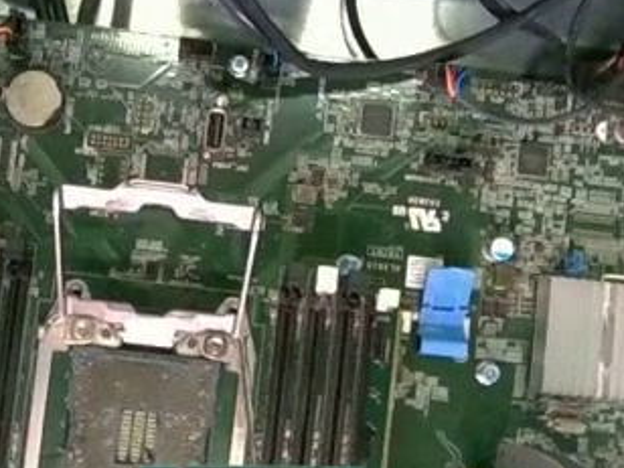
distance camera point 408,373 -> Point 408,373 is at a depth of 291 mm.
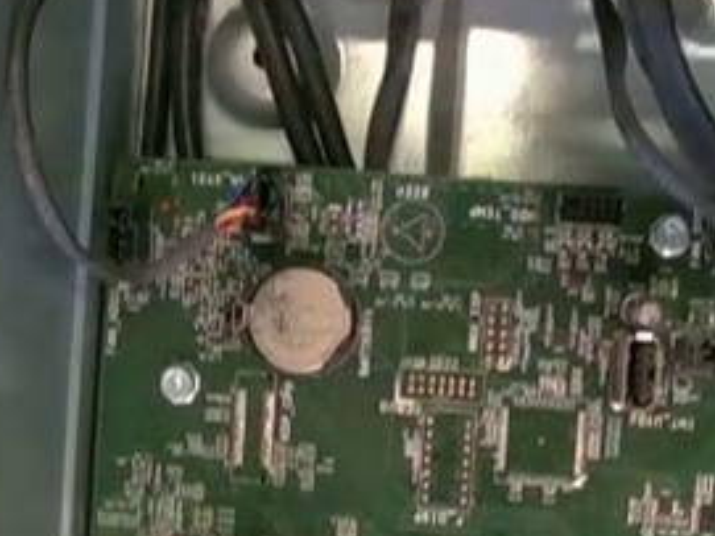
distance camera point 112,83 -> Point 112,83 is at a depth of 216 mm.
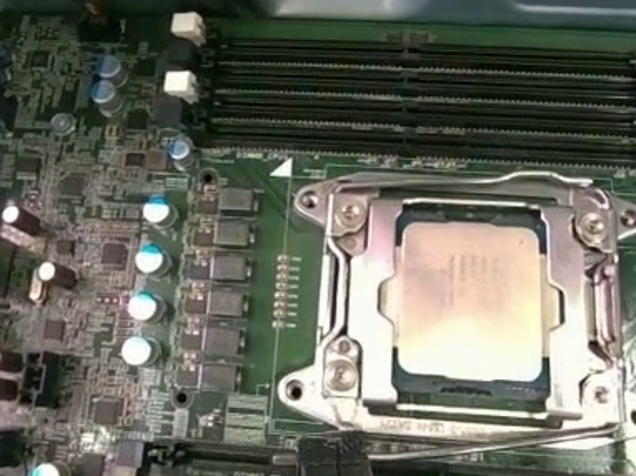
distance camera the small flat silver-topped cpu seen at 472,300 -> The small flat silver-topped cpu seen at 472,300 is at a depth of 184 mm.
